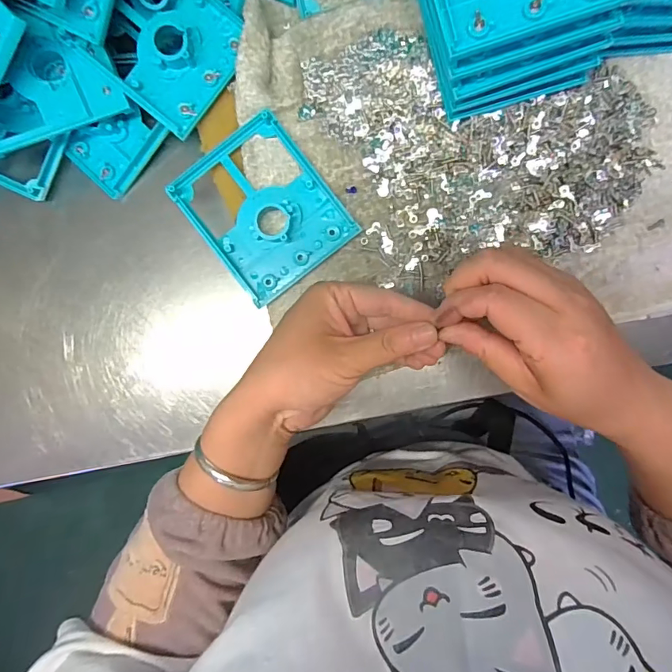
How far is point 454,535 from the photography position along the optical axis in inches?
9.54

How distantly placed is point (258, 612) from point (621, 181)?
0.362 metres

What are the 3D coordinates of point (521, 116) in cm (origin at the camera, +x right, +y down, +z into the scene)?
(13.5, -16.1, 31.9)

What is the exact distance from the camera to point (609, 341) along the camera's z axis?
22.3cm

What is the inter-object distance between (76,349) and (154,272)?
91 millimetres

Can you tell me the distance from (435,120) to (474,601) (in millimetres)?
303

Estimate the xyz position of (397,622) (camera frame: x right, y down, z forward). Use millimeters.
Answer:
(29, 131, 217)

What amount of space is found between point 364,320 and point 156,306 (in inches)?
7.31

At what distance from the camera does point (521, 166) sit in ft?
1.085

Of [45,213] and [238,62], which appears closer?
[238,62]

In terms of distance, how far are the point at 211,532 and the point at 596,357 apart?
0.789 ft

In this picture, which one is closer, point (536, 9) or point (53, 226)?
point (536, 9)

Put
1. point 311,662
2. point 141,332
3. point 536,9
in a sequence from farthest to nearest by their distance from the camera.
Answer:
point 141,332 → point 536,9 → point 311,662

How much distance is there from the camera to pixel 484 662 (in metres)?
0.206

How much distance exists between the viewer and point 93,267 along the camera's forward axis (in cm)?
38.3

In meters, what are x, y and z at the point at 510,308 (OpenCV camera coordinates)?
(0.087, -0.014, 0.223)

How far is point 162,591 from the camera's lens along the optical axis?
11.49 inches

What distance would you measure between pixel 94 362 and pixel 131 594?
18.0 centimetres

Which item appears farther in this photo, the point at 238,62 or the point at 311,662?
the point at 238,62

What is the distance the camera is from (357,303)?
28.0cm

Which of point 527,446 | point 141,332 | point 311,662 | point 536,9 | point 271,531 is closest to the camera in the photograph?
point 311,662

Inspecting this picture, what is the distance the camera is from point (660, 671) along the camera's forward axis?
0.624 feet

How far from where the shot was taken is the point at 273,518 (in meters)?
0.322
